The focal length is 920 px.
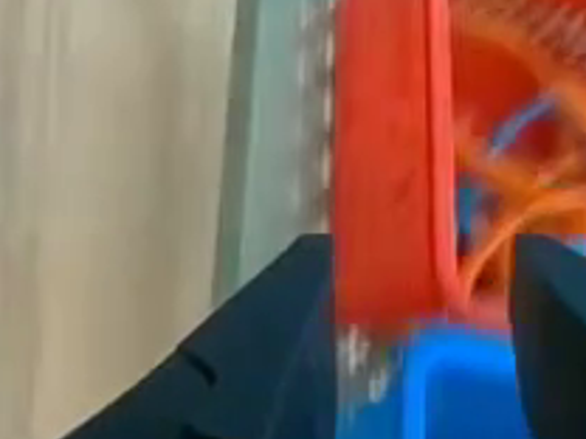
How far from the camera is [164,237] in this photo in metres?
0.331

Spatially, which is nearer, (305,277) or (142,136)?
(305,277)

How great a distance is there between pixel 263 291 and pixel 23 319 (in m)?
0.229

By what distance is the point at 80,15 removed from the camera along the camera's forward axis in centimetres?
33.9

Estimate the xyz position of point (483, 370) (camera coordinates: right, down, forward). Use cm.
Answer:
(3.1, 2.4, 15.0)

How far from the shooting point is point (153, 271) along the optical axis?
0.326 m

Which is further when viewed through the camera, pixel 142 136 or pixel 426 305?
pixel 142 136

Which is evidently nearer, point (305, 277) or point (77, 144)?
point (305, 277)

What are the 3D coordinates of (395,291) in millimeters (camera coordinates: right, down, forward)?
(18, 12, 160)

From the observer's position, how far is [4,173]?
309mm

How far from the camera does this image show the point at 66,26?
1.102ft

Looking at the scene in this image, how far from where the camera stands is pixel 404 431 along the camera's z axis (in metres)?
0.145

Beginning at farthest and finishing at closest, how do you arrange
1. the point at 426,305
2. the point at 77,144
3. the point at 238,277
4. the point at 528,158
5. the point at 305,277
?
1. the point at 77,144
2. the point at 528,158
3. the point at 238,277
4. the point at 426,305
5. the point at 305,277

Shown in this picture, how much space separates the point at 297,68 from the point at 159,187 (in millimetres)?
140

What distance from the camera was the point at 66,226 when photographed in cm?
31.5

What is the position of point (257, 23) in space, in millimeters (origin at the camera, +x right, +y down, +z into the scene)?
(-8, -45, 206)

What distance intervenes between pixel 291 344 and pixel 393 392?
7.9 centimetres

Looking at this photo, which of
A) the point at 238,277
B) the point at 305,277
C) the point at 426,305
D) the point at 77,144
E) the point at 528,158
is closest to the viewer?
the point at 305,277

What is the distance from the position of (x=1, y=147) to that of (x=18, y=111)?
15mm

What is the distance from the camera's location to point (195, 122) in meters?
0.351

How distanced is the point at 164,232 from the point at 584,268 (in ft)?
0.825

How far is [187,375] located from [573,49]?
207mm

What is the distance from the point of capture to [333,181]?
0.660ft
